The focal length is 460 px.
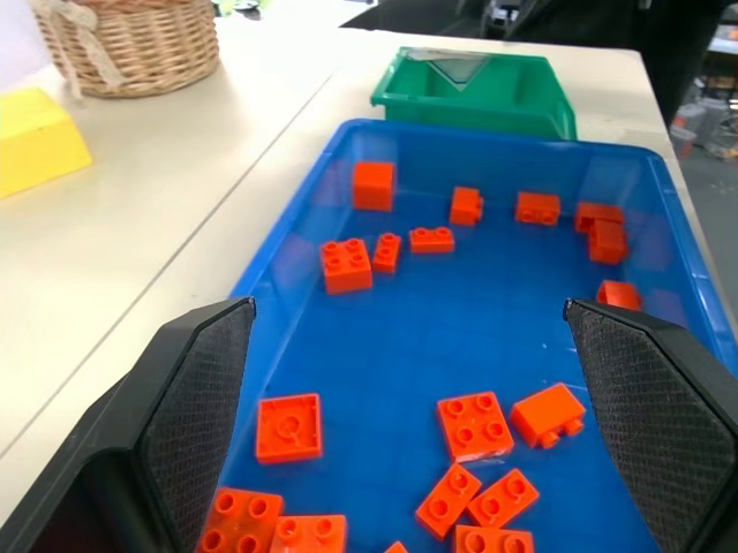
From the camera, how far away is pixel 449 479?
0.202 metres

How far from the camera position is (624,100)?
20.61 inches

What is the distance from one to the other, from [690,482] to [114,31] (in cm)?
59.0

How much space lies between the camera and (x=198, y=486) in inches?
2.72

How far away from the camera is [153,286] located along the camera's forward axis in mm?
310

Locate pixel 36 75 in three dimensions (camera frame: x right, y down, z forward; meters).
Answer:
(-0.429, -0.267, 0.576)

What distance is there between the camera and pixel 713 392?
0.201 feet

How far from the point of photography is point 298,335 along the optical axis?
27.2 cm

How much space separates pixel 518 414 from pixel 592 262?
145 mm

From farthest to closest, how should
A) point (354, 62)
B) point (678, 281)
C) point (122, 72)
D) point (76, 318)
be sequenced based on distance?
1. point (354, 62)
2. point (122, 72)
3. point (76, 318)
4. point (678, 281)

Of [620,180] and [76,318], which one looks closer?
[76,318]

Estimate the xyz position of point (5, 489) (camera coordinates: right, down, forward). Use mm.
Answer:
(-174, 101, 215)

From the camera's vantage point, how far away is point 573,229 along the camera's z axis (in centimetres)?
33.6

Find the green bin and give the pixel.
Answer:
(479, 98)

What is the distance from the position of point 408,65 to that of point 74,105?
385 mm

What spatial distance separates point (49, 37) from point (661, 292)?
60.8 cm

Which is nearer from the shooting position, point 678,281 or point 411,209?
point 678,281

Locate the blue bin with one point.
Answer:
(287, 258)

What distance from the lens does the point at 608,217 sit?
32.6 centimetres
